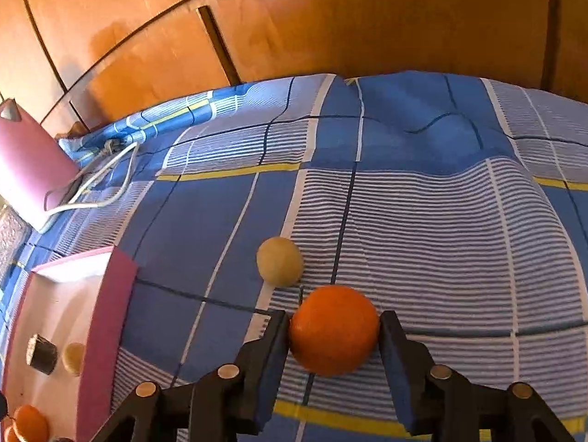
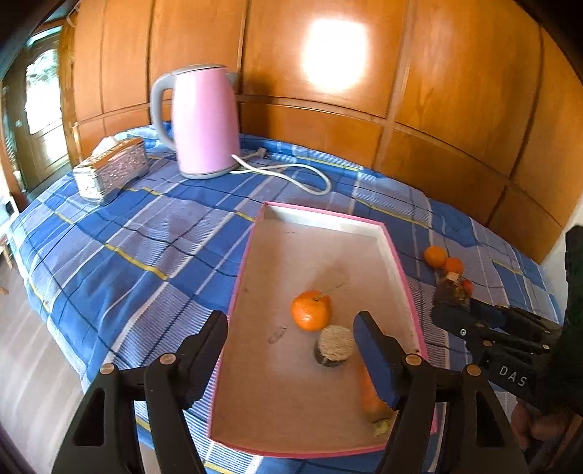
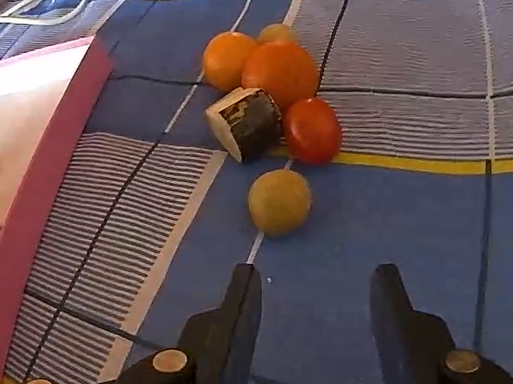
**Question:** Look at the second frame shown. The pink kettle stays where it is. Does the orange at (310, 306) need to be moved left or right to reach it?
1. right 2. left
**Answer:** 2.

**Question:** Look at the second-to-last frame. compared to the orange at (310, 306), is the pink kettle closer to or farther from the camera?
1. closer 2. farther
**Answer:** 2.

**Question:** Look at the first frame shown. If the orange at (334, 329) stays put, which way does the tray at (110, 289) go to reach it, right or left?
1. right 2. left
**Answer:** 1.

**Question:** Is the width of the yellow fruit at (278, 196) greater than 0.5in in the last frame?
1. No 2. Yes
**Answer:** 2.

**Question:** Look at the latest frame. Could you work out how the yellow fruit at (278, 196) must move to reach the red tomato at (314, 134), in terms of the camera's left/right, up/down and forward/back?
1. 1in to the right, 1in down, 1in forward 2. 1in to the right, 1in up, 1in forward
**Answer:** 2.

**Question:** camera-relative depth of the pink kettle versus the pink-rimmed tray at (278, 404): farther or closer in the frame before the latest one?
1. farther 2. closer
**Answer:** 1.

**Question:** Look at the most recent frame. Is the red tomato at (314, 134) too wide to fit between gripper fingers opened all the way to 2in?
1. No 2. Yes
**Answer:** 1.

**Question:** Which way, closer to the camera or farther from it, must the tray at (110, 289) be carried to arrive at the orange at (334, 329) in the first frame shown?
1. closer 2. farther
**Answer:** 1.

